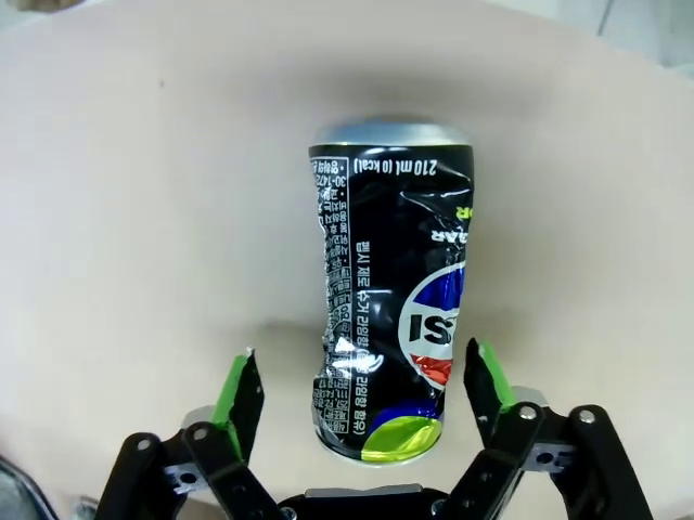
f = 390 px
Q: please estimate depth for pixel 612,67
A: 12.3 centimeters
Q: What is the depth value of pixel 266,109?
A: 14.5 centimeters
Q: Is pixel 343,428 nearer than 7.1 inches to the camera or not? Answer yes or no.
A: Yes
